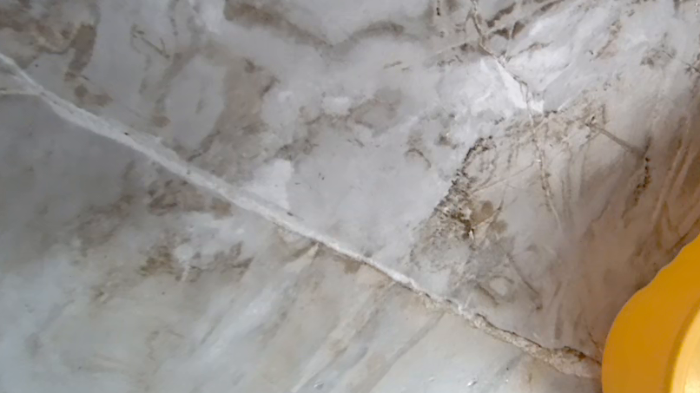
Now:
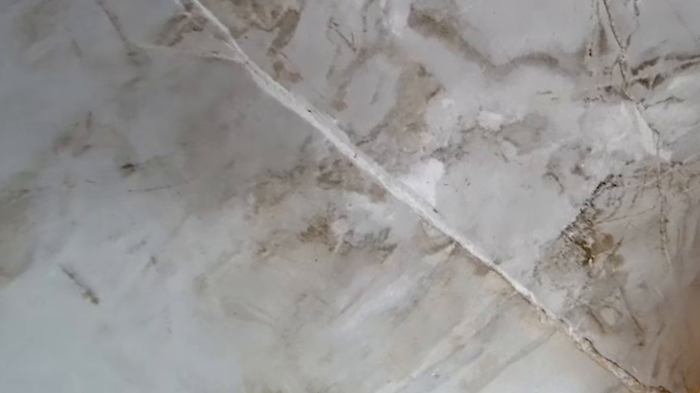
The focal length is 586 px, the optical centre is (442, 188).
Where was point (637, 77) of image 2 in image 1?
[493, 29]
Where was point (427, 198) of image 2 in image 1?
[279, 202]
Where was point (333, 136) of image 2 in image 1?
[159, 156]
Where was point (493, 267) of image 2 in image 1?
[364, 261]
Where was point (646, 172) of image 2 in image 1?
[519, 128]
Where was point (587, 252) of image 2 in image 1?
[466, 224]
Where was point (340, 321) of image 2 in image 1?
[202, 351]
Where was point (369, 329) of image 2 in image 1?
[236, 352]
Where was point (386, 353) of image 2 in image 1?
[259, 374]
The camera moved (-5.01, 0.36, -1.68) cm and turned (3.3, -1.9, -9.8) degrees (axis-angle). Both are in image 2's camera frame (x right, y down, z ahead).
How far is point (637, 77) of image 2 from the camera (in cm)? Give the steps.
Match in image 1: (493, 29)
Lens distortion: small, but non-square pixels can throw off triangulation
Depth by eye ≈ 27.3 cm
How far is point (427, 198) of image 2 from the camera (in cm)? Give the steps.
Match in image 1: (279, 202)
Lens distortion: small
With the camera's turn undone = (279, 202) rotated by (-3.3, 1.9, 9.8) degrees = (297, 209)
Disparity in x = 297 - 427 = -130 px
Pixels from centre = 297 - 442 = -145 px
Depth = (focal length * move right - pixels from centre * move ahead) / disparity = (586 * (-5.01) - (-145) * (-1.68)) / (-130) = (-2935.86 - 243.6) / (-130) = -3179.46 / (-130) = 24.5 cm
